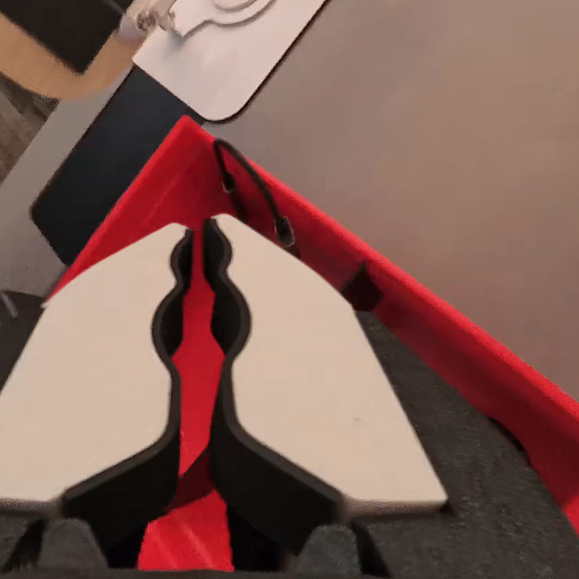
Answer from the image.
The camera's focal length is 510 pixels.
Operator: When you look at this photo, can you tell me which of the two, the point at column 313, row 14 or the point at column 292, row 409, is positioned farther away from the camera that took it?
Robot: The point at column 313, row 14
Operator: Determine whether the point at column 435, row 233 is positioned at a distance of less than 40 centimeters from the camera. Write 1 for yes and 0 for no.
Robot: 1
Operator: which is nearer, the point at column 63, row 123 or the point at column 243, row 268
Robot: The point at column 243, row 268
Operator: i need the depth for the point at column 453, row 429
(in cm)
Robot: 8.0 centimeters
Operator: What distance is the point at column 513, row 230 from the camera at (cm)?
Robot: 33.2 centimeters
